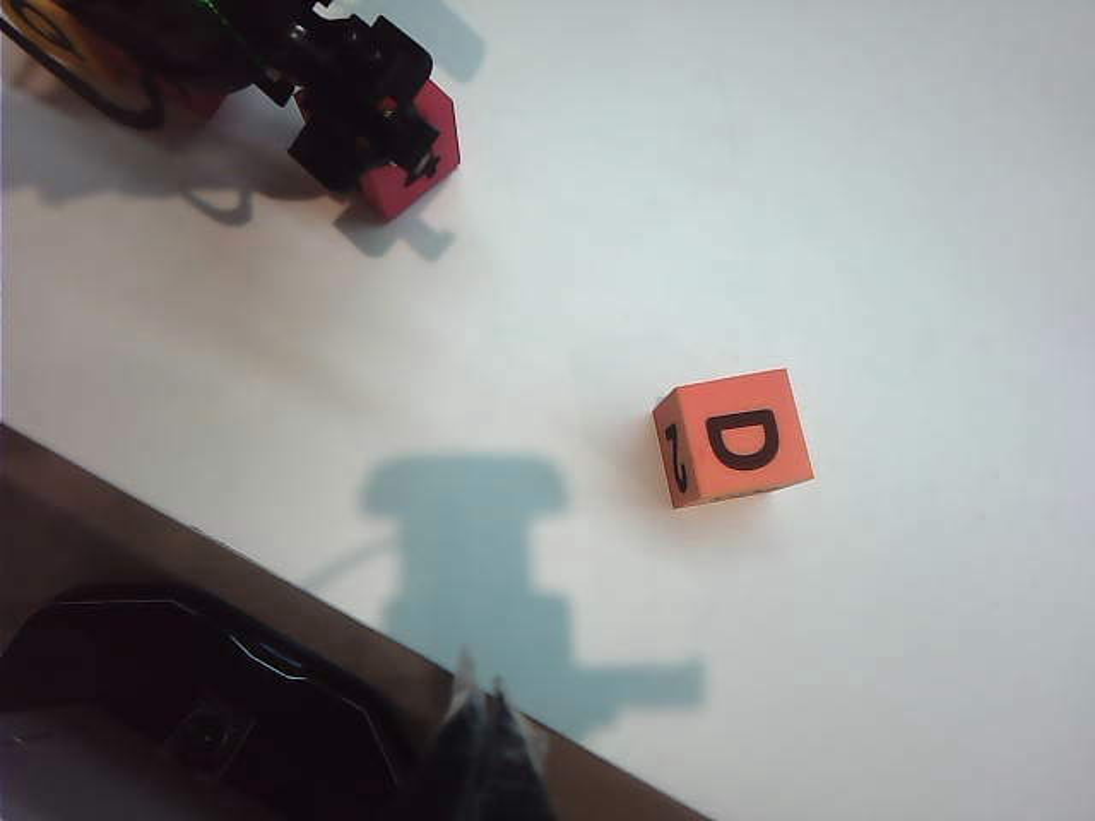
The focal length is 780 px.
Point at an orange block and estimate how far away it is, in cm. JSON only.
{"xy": [731, 437], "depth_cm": 33.7}
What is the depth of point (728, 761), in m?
0.359
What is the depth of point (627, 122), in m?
0.420
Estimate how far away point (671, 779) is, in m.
0.355
